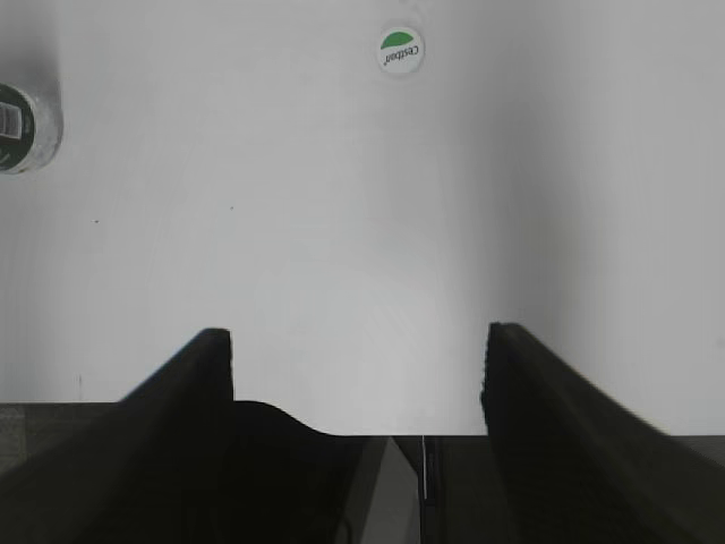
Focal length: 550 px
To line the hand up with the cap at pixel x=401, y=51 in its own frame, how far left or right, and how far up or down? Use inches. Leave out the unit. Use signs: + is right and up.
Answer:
(+1.3, +1.7)
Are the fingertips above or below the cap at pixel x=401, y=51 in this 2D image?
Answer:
below
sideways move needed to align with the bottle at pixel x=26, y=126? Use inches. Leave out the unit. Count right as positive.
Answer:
-8.2
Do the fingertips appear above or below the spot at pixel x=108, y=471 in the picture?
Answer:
above
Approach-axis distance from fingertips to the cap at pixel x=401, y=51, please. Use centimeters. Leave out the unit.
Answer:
27.2
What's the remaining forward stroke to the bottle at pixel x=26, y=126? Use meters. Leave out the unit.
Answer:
0.265
